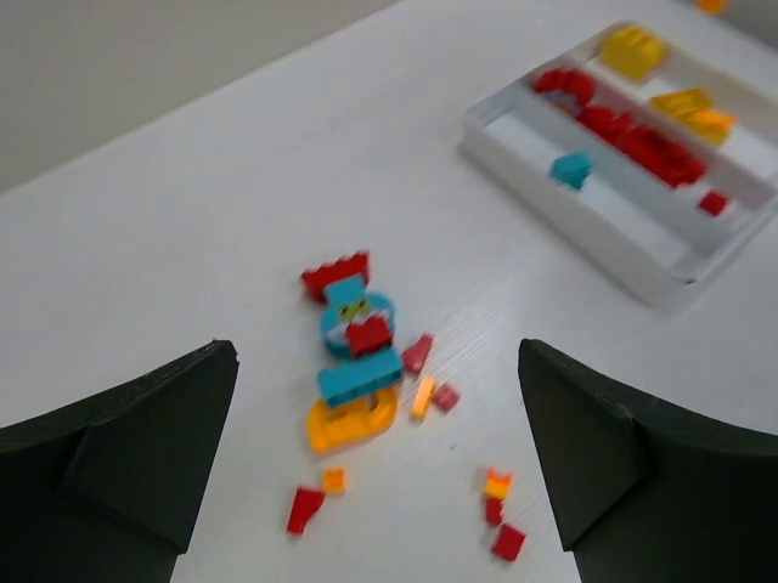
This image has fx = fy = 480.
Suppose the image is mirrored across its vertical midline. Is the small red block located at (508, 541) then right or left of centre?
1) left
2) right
1)
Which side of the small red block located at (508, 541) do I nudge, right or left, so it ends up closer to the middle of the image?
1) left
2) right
2)
